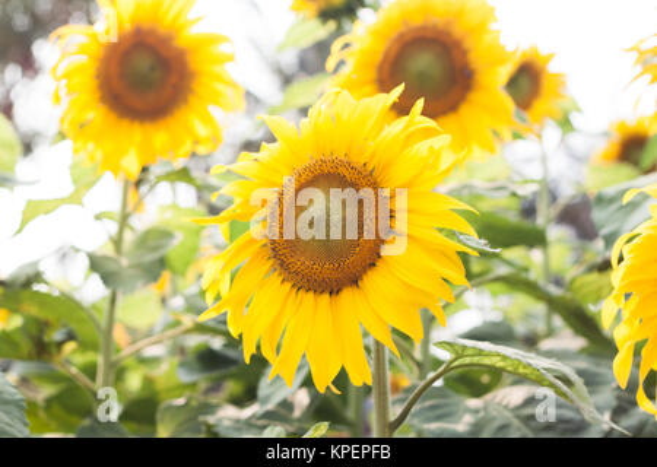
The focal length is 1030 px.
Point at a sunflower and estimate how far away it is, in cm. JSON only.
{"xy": [342, 260], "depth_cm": 71.1}
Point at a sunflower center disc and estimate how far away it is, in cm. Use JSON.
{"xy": [327, 226], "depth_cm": 71.3}
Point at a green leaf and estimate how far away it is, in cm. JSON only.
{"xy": [526, 371], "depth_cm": 67.9}
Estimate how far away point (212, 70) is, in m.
0.968
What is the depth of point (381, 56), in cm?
94.9
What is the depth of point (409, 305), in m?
0.677
